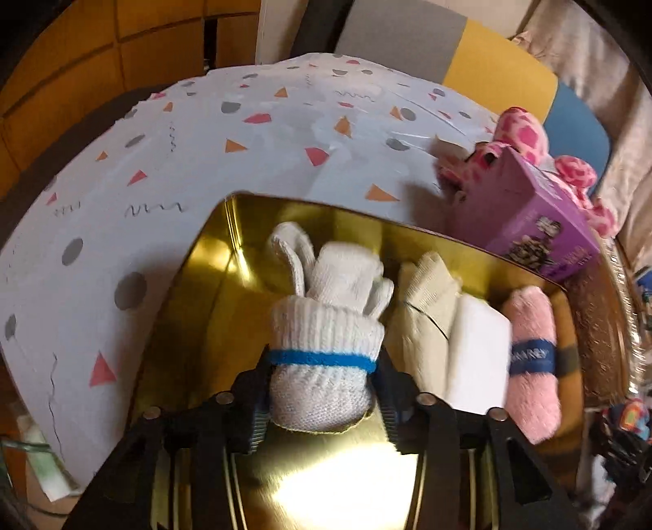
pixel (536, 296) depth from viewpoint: 14.8 cm
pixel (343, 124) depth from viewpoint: 25.3 cm
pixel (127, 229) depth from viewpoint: 16.3 cm
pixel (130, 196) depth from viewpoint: 18.0 cm
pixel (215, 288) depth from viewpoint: 14.1 cm
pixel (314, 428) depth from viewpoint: 8.5 cm
